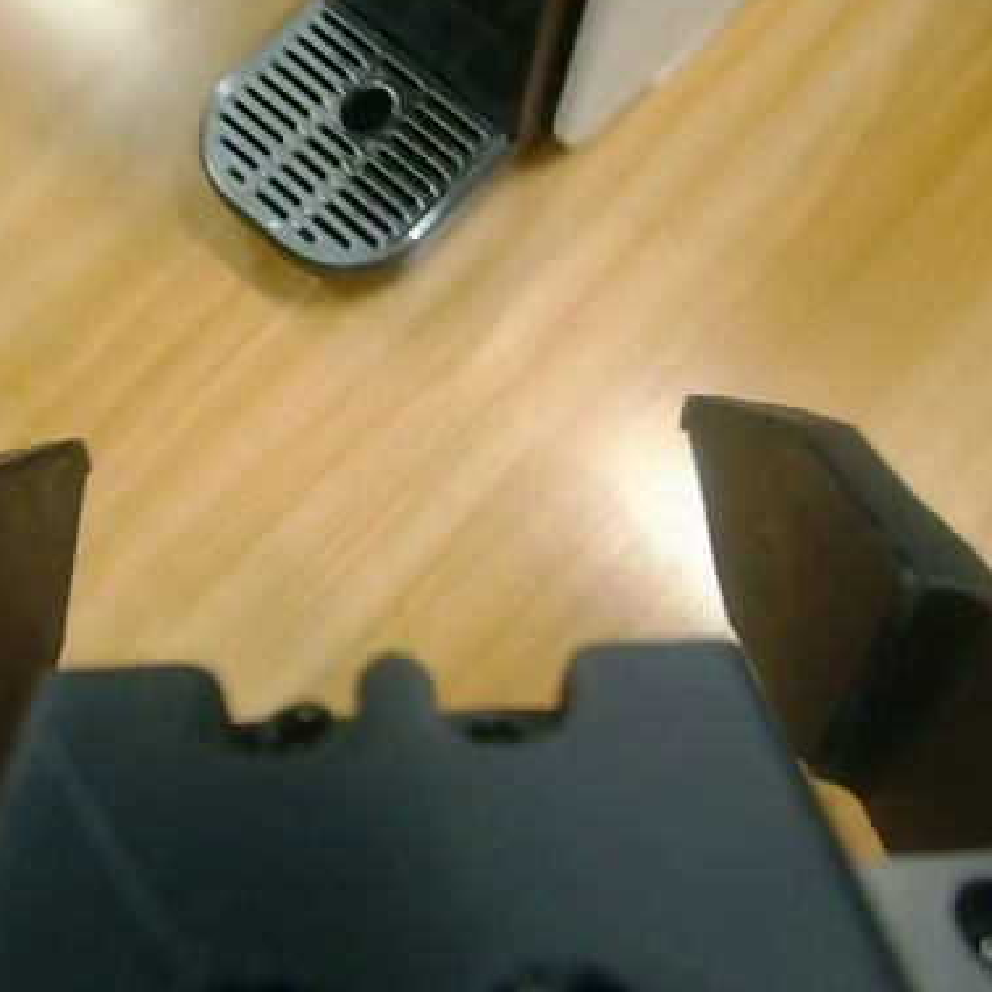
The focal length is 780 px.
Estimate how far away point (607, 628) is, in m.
0.240
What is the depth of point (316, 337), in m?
0.261
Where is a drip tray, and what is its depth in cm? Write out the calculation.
Location: (334, 140)
Endpoints: (242, 69), (436, 225)
Size in pixels = sqrt((436 - 242)^2 + (225 - 69)^2) = 249 px
True size: about 8.3 cm
Depth = focal length * true size / size in pixels = 780 * 8.3 / 249 = 26.0 cm
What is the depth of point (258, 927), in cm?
4.3
